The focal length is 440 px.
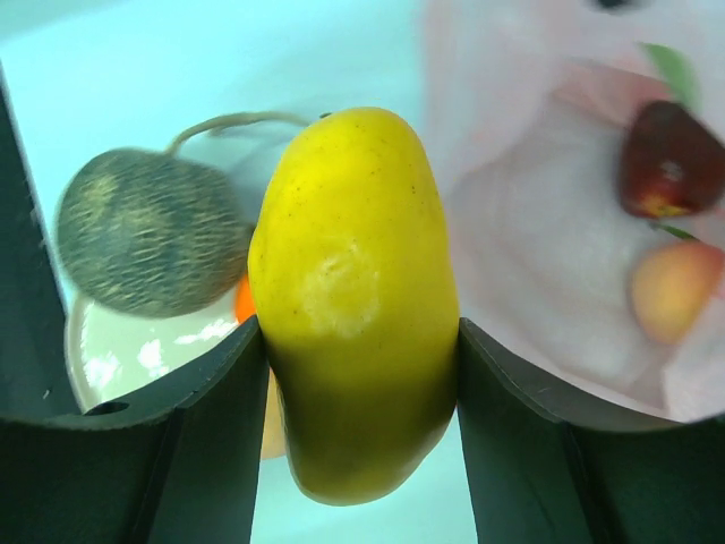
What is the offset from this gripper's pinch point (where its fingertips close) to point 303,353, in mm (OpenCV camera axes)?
(-15, 6, -30)

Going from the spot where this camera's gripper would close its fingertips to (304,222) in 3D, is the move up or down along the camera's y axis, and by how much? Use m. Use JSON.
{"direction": "up", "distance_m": 0.028}

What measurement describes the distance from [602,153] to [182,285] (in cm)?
34.2

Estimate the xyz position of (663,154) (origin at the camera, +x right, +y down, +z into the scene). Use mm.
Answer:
(224, -83, 330)

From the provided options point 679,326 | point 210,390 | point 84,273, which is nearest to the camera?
point 210,390

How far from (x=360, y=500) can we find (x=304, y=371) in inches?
2.02

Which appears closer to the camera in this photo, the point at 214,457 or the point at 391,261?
the point at 214,457

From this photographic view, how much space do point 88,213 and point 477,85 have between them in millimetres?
309

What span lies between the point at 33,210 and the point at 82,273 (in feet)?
0.579

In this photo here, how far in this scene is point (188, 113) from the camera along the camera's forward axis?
0.388 metres

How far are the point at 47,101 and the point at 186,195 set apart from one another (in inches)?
9.39

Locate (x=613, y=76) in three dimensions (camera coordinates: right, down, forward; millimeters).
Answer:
(213, -161, 378)

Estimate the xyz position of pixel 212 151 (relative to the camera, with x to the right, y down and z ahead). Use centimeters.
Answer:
(-12.9, -9.9, 38.4)

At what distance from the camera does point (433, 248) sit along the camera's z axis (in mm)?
124

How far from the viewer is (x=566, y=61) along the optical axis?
1.248 feet

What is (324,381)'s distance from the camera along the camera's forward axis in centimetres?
12.0

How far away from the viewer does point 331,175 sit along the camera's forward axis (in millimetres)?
117

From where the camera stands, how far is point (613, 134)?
1.224ft

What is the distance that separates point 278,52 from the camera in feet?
1.277

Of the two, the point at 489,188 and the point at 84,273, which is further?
the point at 489,188

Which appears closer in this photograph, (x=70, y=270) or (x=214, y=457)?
(x=214, y=457)

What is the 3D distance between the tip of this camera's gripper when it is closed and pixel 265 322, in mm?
35

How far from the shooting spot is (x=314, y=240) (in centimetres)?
11.5

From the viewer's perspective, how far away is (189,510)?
7.6cm

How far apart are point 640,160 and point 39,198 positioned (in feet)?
1.622

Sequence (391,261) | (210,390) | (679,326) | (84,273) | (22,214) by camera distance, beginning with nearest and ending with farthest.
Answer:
(210,390) → (391,261) → (84,273) → (679,326) → (22,214)

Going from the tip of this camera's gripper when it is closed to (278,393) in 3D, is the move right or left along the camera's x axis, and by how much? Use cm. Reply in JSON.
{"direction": "left", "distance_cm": 2.5}
